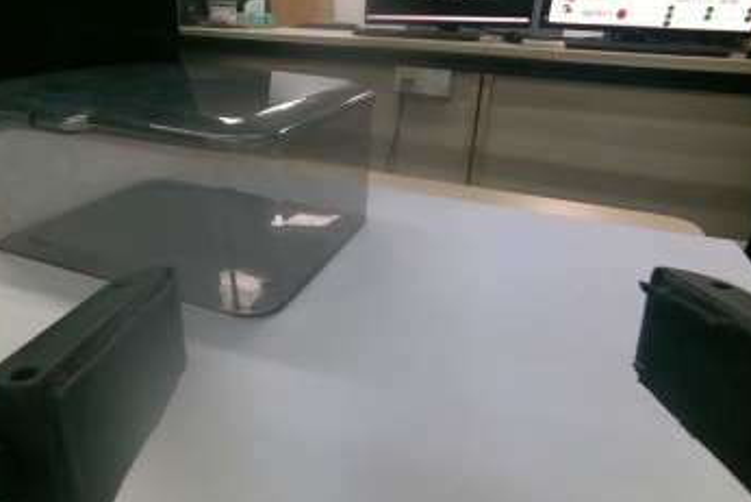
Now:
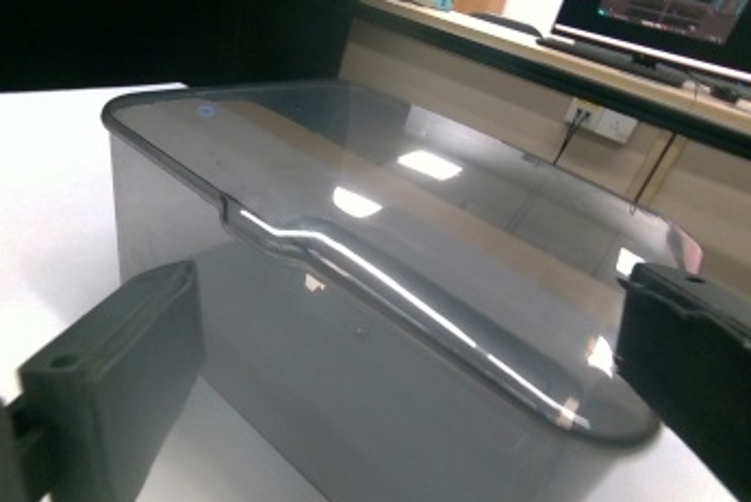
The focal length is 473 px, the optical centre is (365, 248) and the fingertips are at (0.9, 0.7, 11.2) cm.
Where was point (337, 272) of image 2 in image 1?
[110, 129]
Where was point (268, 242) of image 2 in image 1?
[66, 130]
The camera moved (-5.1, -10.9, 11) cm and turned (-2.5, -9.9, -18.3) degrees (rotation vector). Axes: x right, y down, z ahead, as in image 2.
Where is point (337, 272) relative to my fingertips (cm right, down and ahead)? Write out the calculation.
Match in image 1: (110, 129)
Lens distortion: small
With the camera's turn undone = (110, 129) rotated by (2.5, 9.9, 18.3) degrees = (253, 58)
Shift in y = 58 - 272 = -214 px
Pixels from centre = 58 - 248 = -190 px
Depth = (focal length * move down - pixels from centre * move ahead) / shift = (473 * (-10.9) - (-190) * 11) / (-214) = (-5155.7 - (-2090)) / (-214) = -3065.7 / (-214) = 14.3 cm
Right of the camera = (x - centre x) * depth / focal length = (337 - 365) * 14.3 / 473 = -0.8 cm
Down from the camera = (y - centre y) * depth / focal length = (272 - 248) * 14.3 / 473 = 0.7 cm
From the fingertips = (right, down, depth) - fingertips = (-0.8, 0.7, 14.3) - (0.9, 0.7, 11.2) = (-1.7, 0.0, 3.1) cm
Would closing now pinch that exact spot? no
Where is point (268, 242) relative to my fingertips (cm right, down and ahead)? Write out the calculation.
Match in image 1: (66, 130)
Lens distortion: small
With the camera's turn undone = (66, 130) rotated by (2.5, 9.9, 18.3) degrees = (215, 48)
Shift in y = 48 - 242 = -194 px
Pixels from centre = 48 - 248 = -200 px
Depth = (focal length * move down - pixels from centre * move ahead) / shift = (473 * (-10.9) - (-200) * 11) / (-194) = (-5155.7 - (-2200)) / (-194) = -2955.7 / (-194) = 15.2 cm
Right of the camera = (x - centre x) * depth / focal length = (268 - 365) * 15.2 / 473 = -3.1 cm
Down from the camera = (y - centre y) * depth / focal length = (242 - 248) * 15.2 / 473 = -0.2 cm
From the fingertips = (right, down, depth) - fingertips = (-3.1, -0.2, 15.2) - (0.9, 0.7, 11.2) = (-4.0, -0.9, 4.0) cm
Would closing now pinch that exact spot? no
